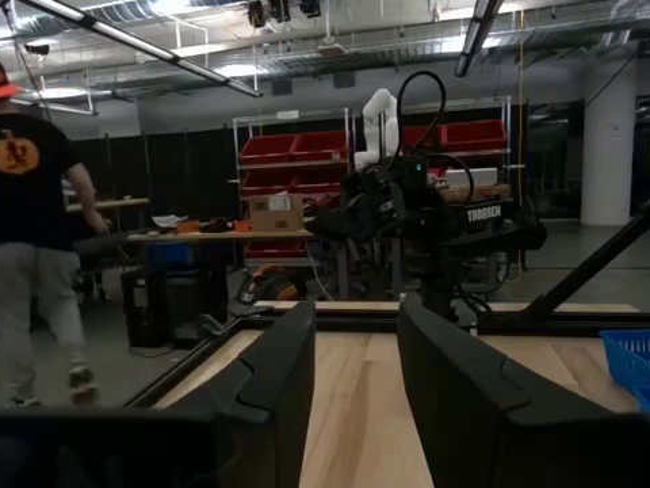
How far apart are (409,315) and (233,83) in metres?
5.68

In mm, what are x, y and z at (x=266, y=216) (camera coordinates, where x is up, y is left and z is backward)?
(182, 388, -2889)

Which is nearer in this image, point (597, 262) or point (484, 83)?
point (597, 262)

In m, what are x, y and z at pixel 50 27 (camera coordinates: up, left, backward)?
(2.288, 2.906, -4.589)

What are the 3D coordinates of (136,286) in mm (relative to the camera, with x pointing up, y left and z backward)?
(-301, 1331, -3066)

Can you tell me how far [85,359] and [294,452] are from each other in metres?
3.27

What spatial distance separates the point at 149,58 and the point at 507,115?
157.65 inches

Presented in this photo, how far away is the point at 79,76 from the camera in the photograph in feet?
17.15

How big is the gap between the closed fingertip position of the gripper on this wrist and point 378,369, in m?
0.54

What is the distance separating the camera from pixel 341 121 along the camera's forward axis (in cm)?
457.4

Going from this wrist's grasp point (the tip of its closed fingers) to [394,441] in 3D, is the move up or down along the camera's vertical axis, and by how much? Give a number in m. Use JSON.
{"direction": "down", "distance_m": 0.183}

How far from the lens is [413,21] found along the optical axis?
14.917 ft

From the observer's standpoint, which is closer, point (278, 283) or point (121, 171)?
point (278, 283)

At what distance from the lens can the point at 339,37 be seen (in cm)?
488.7

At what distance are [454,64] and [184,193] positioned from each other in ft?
11.35

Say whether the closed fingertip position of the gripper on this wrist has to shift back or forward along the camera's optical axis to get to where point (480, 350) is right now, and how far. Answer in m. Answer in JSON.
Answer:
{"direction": "back", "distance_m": 0.032}

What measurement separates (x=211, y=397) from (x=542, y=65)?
597.4cm

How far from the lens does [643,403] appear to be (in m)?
0.40

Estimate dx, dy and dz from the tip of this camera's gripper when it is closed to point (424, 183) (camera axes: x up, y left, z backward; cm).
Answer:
(11.4, -14.6, -57.7)

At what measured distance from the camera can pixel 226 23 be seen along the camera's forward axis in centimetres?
491.3

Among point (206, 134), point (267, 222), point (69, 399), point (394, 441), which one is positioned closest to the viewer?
point (394, 441)

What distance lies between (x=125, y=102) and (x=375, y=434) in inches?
228.87

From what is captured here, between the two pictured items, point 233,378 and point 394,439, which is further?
point 394,439

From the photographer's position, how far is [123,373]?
8.515 ft

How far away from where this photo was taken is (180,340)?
298.2 cm

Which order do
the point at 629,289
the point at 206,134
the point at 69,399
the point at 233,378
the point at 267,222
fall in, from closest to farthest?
1. the point at 233,378
2. the point at 69,399
3. the point at 267,222
4. the point at 629,289
5. the point at 206,134

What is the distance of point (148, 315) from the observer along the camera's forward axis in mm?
3015
